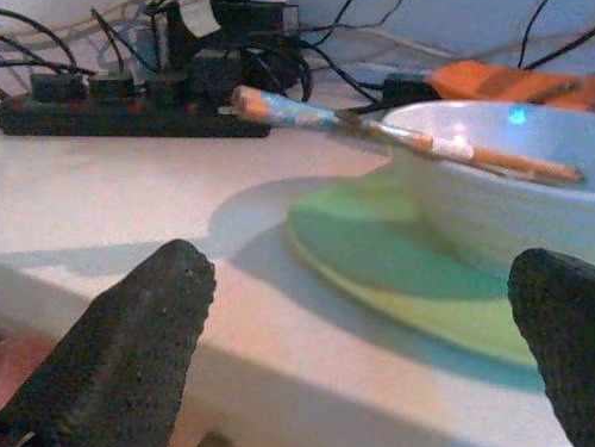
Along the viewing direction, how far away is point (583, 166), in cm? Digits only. 26.2
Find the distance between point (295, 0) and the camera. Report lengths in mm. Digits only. 651
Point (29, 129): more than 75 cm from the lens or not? Nope.
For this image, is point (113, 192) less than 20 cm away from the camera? Nope.
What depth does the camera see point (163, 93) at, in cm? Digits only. 45.2
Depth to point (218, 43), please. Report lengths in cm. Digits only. 58.4
